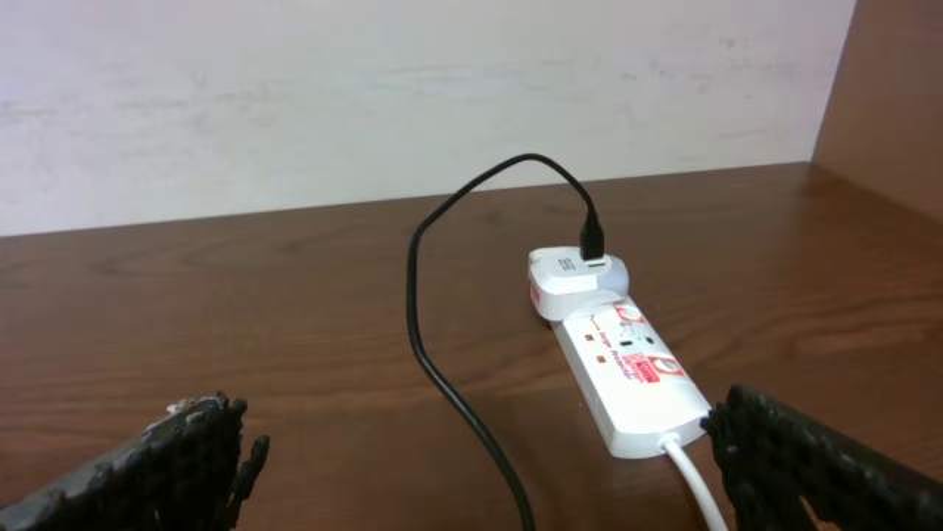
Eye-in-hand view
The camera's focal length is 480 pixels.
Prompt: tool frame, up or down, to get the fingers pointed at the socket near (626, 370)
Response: Down.

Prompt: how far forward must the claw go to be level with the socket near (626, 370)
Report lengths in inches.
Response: 7.0 in.

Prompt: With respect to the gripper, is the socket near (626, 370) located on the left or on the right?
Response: Right.

